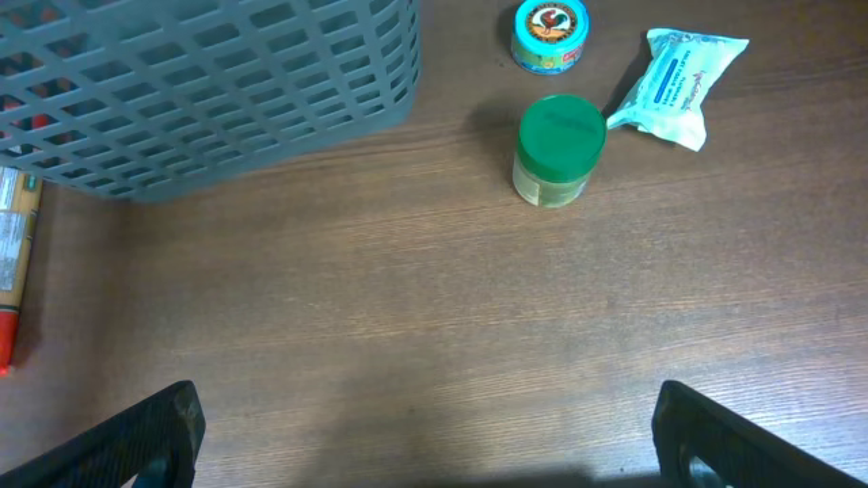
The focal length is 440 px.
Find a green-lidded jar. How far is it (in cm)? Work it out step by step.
Position in the image: (562, 133)
Endpoints: (550, 206), (569, 95)
Size in pixels = √((569 - 550)² + (206 - 95)²) = 113 px
Actual size ≈ 9.5 cm
Distance = focal length · actual size / size in pixels = 440 · 9.5 / 113 = 37.0 cm
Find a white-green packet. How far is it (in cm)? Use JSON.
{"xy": [695, 56], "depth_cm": 40.0}
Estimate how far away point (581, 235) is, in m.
0.398
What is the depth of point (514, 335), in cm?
37.9
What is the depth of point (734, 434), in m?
0.070
